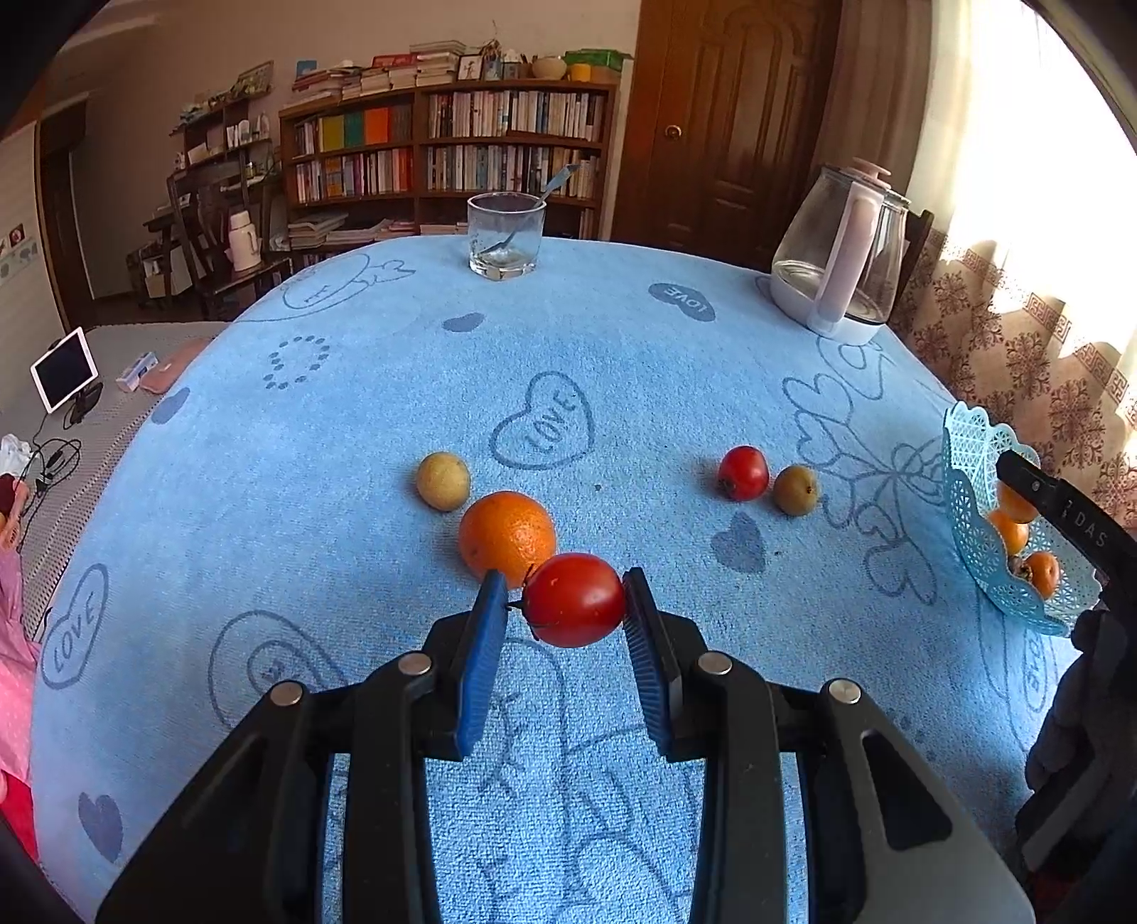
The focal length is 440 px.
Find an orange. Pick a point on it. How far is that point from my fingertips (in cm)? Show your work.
Where the fingertips would meet: pixel (563, 582), depth ≈ 13.1 cm
Orange: pixel (507, 531), depth ≈ 16.0 cm
Forward = object depth - fingertip depth = 16.0 - 13.1 = 2.9 cm
Right of the fingertips ≈ -2.1 cm
Down from the fingertips ≈ -1.2 cm
Distance = √(forward² + right² + down²) = √(2.9² + (-2.1)² + (-1.2)²) = 3.8 cm
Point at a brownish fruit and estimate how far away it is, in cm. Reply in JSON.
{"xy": [795, 489], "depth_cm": 21.0}
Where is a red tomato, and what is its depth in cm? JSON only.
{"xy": [574, 598], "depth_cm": 10.7}
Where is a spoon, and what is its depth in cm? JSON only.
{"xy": [566, 171], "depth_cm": 31.7}
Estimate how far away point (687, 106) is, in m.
1.33
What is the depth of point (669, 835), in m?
0.11
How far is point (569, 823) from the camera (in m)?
0.11
